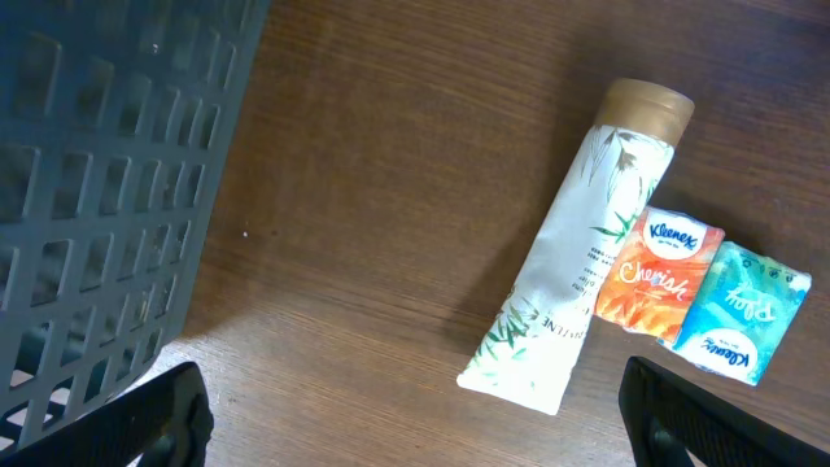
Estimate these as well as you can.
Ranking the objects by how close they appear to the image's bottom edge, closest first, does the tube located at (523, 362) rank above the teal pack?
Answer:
yes
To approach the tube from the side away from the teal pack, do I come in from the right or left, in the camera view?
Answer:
left
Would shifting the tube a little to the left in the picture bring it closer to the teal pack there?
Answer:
no
